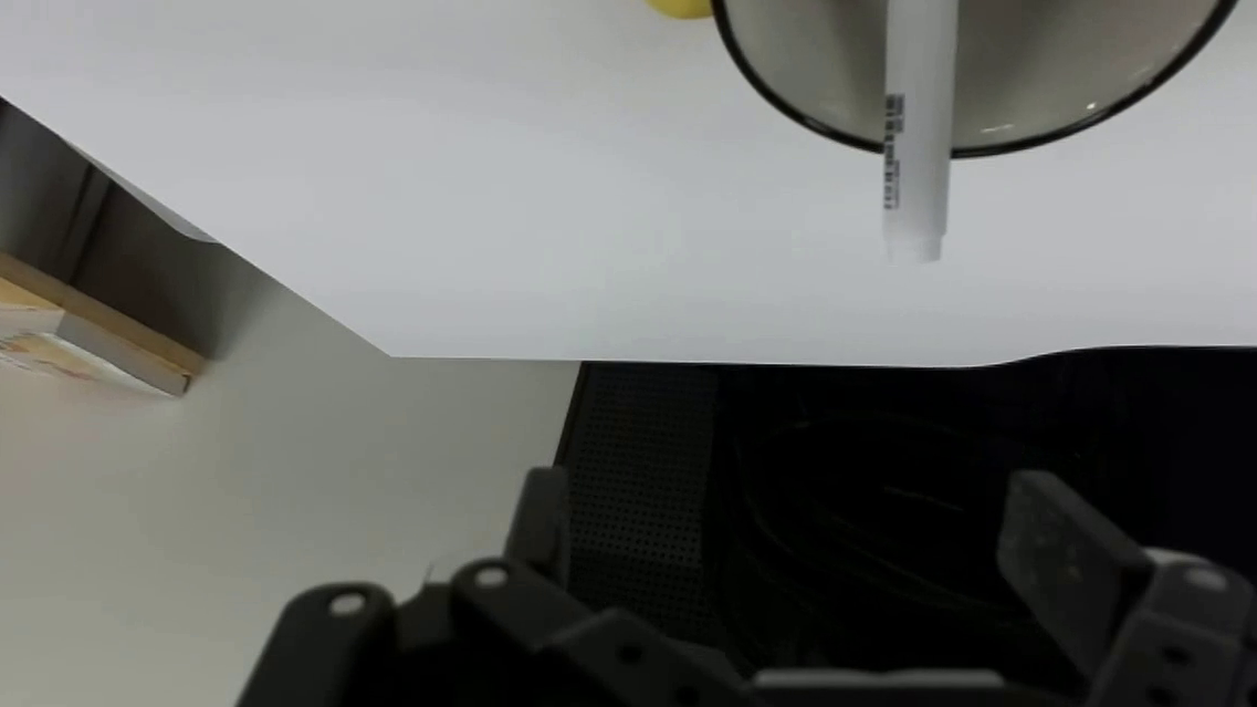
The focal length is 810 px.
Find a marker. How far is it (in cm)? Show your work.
Position in the image: (920, 81)
Edge pixels: (886, 130), (951, 133)
Apparent span = sqrt((951 - 886)^2 + (133 - 130)^2) = 65 px
Real span: about 1.4 cm
Distance = focal length * real span / apparent span = 810 * 1.4 / 65 = 17.4 cm
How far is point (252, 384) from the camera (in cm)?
116.2
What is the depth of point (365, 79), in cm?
35.5
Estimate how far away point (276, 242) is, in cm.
53.8
